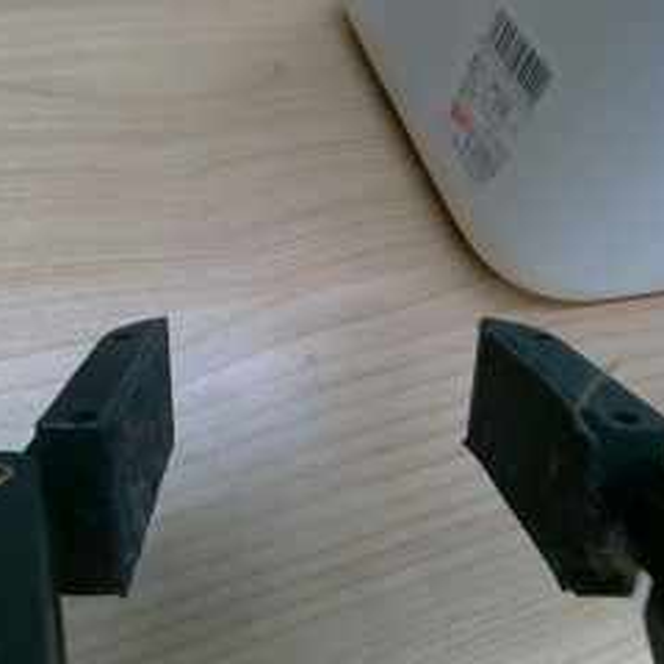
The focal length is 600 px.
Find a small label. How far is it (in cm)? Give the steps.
Location: (510, 73)
Edge pixels: (461, 159), (526, 40)
Span in the image = √((526 − 461)² + (159 − 40)²) = 136 px
Real span ≈ 3.4 cm
Distance from the camera = focal length × real span ÷ span in the image = 600 × 3.4 ÷ 136 = 15.0 cm
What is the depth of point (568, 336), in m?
0.173
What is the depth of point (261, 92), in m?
0.204
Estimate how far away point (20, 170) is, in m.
0.173
